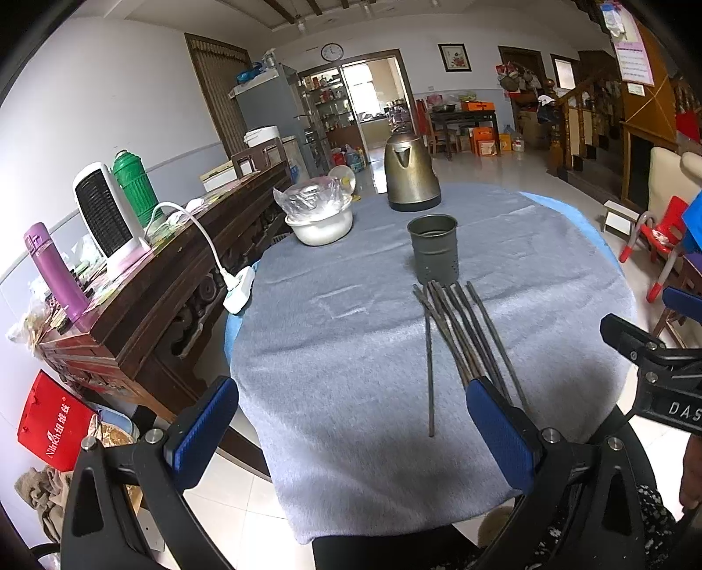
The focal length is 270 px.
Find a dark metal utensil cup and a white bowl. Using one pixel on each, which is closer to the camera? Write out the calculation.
Dark metal utensil cup: pixel (425, 244), depth ≈ 38.2 cm
White bowl: pixel (323, 232), depth ≈ 63.6 cm
Depths: 38.2 < 63.6
Closer: dark metal utensil cup
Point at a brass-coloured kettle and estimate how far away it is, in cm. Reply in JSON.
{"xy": [413, 185], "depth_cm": 64.7}
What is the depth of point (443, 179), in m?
2.697
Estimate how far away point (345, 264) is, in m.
0.561
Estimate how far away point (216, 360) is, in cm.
51.5
